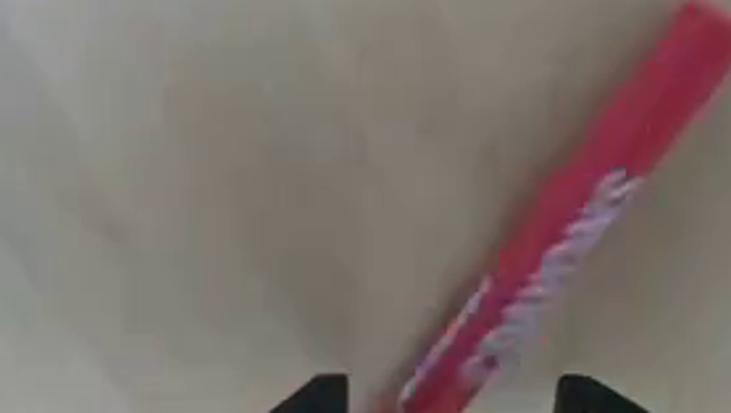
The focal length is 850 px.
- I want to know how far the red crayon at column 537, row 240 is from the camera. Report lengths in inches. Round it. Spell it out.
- four inches
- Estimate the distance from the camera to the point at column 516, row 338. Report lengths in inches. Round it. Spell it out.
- four inches
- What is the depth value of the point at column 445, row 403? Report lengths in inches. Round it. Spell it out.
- four inches
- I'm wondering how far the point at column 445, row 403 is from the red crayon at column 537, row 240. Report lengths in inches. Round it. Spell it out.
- one inch
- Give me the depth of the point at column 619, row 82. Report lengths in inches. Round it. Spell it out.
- four inches
